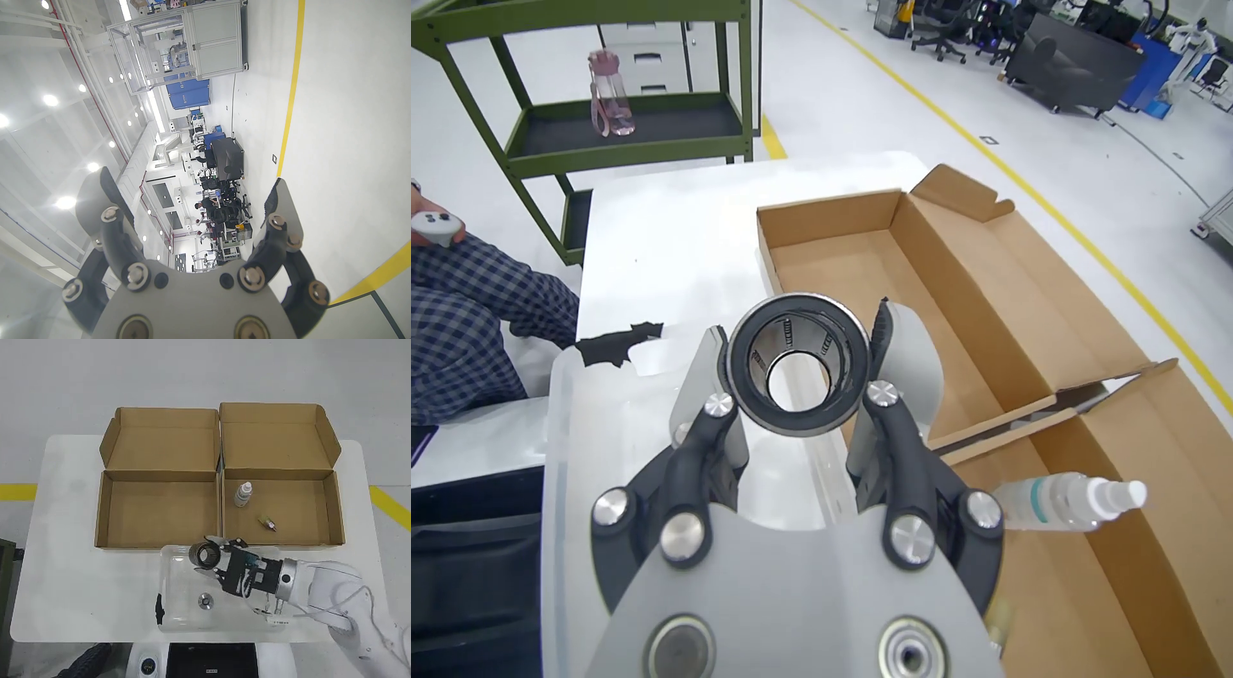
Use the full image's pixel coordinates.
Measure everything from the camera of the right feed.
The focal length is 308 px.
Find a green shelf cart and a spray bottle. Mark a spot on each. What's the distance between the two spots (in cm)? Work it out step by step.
Green shelf cart: pixel (659, 150), depth ≈ 83.0 cm
Spray bottle: pixel (1066, 498), depth ≈ 19.3 cm
Gap across the image ≈ 84.0 cm
Depth gap = 83.0 - 19.3 = 63.7 cm
Total distance = √(gap across the image² + depth gap²) = √(84.0² + 63.7²) = 105.4 cm
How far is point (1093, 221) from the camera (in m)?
1.673
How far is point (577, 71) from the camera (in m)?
2.158
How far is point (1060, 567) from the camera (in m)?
0.251
